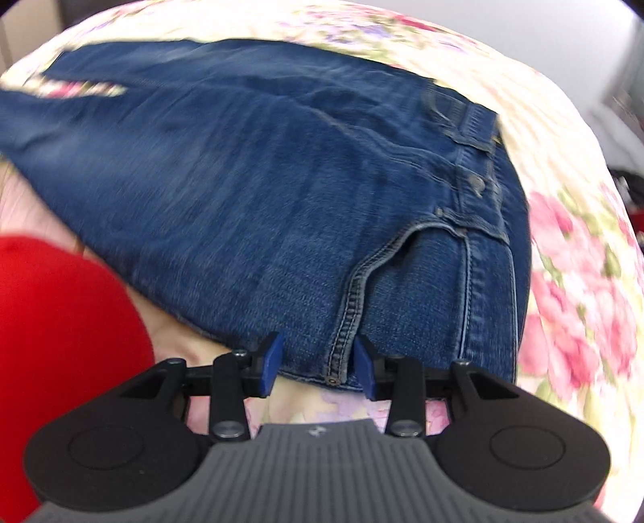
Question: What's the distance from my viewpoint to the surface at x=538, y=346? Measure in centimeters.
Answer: 18.6

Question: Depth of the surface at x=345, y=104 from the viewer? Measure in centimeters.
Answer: 30.7

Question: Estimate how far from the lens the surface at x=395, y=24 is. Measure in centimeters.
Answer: 52.4

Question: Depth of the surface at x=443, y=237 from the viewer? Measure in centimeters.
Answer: 21.1

